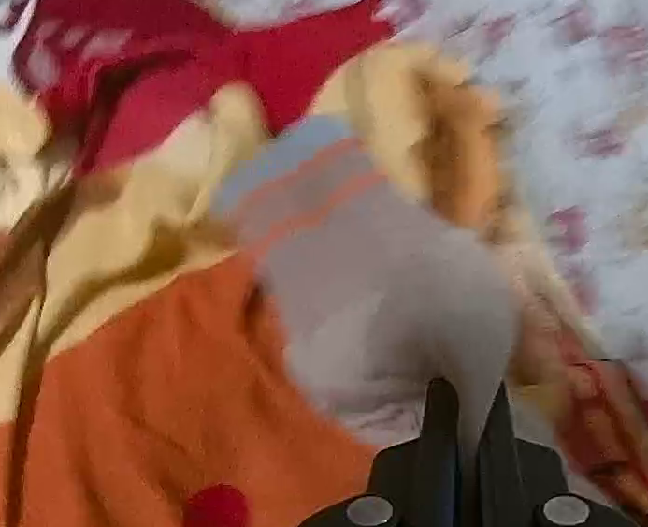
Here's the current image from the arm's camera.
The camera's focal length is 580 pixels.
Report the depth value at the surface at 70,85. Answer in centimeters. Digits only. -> 24
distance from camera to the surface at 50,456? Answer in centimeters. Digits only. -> 17
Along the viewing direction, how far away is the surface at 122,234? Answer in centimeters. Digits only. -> 20
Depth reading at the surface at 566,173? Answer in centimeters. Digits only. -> 27
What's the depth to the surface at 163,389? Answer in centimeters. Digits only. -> 19
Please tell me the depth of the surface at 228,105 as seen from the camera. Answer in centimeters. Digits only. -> 22
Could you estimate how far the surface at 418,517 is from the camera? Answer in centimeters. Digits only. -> 8
